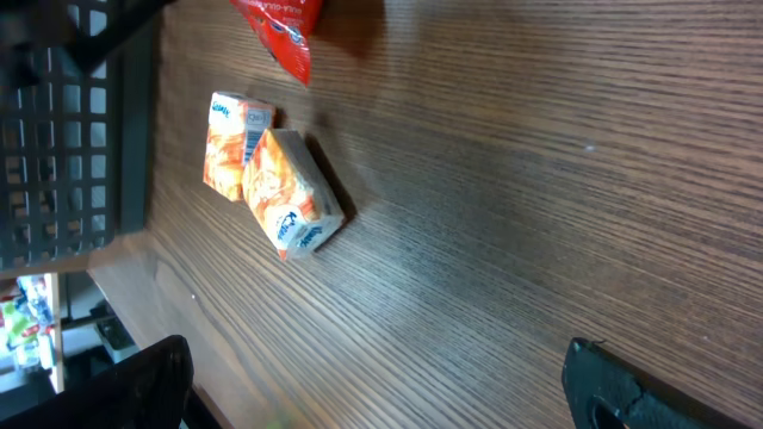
If someone accidentally deleted half the image and the part of the grey lattice basket at (x=60, y=114) vanished, which half went, left or right?
left
If the robot turns its camera a little to the right, does the grey lattice basket at (x=60, y=114) move toward the middle of the view?
no
